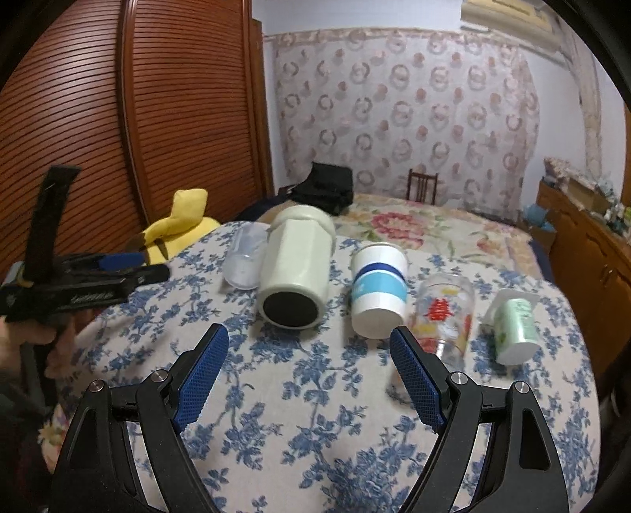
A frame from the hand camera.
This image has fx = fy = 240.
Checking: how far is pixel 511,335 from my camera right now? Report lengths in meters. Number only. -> 0.162
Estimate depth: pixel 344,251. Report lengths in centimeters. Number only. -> 37.5
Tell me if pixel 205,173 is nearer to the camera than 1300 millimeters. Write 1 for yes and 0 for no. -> 1
